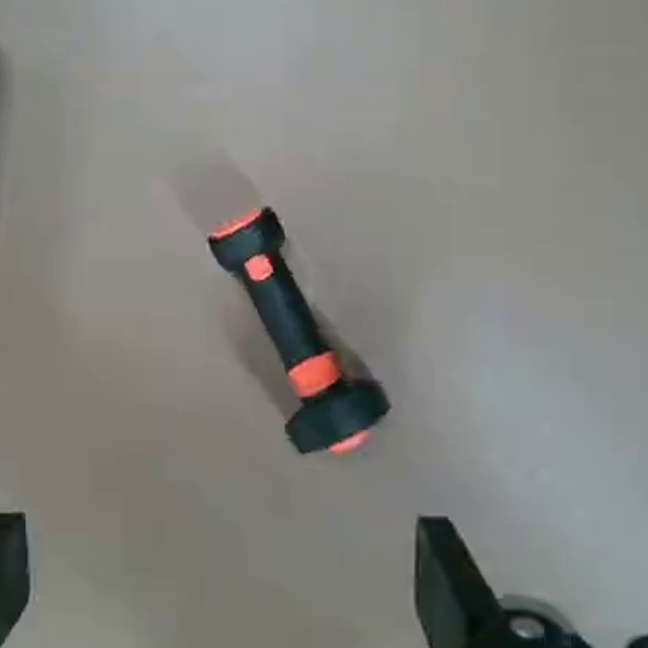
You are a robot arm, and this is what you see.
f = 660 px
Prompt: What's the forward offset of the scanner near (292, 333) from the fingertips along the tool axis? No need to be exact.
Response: 0.28 metres.

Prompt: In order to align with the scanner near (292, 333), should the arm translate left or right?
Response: Right.

